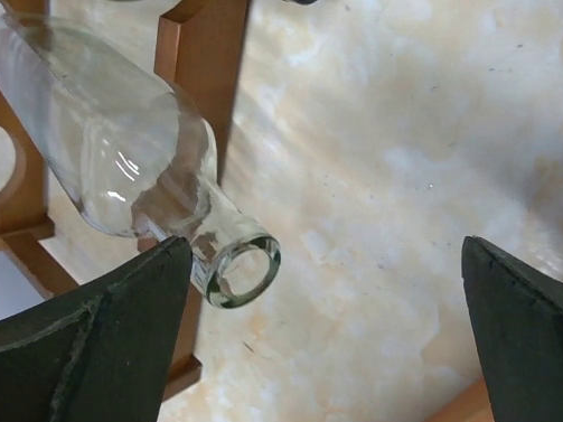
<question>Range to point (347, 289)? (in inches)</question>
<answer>About 9.0 in.</answer>
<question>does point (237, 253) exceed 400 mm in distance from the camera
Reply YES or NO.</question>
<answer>NO</answer>
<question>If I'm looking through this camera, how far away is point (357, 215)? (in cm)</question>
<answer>It's roughly 21.4 cm from the lens.</answer>
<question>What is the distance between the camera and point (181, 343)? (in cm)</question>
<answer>That's 31.2 cm.</answer>
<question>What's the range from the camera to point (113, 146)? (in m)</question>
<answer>The camera is 0.184 m from point (113, 146).</answer>
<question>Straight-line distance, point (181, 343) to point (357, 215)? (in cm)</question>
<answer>Approximately 15.8 cm.</answer>
